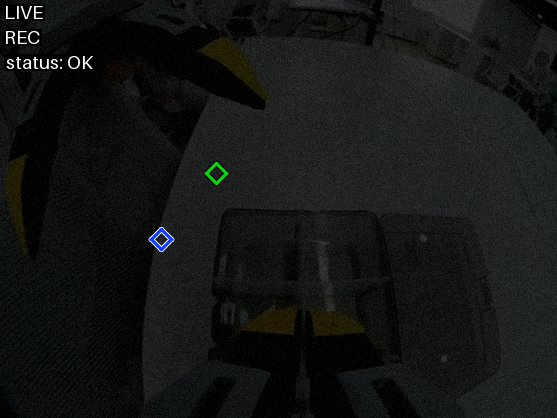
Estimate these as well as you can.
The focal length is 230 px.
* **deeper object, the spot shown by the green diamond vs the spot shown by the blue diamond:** spot shown by the green diamond
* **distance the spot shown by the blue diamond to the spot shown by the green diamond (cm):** 9.4
